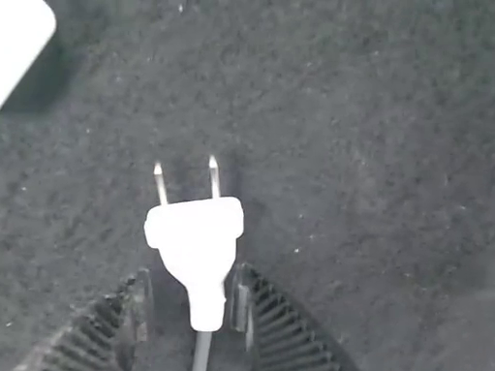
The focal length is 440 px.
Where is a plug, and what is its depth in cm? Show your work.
Location: (194, 234)
Endpoints: (146, 233), (235, 249)
Size in the image = sqrt((235 - 146)**2 + (249 - 233)**2) = 90 px
Physical size ~ 2.4 cm
Depth = focal length * physical size / size in the image = 440 * 2.4 / 90 = 11.7 cm
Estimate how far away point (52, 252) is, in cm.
11.9
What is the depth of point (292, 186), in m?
0.117
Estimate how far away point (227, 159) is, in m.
0.114
